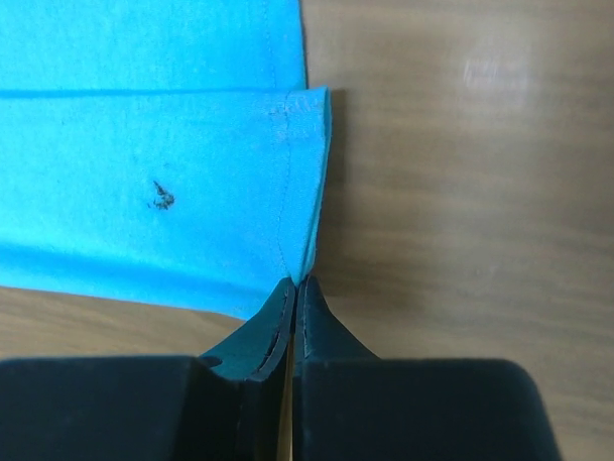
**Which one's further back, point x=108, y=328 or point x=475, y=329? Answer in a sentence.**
Point x=108, y=328 sits farther back.

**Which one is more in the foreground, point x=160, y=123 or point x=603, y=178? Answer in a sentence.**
Point x=603, y=178 sits closer.

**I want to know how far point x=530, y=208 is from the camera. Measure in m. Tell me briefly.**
About 0.137 metres from the camera.

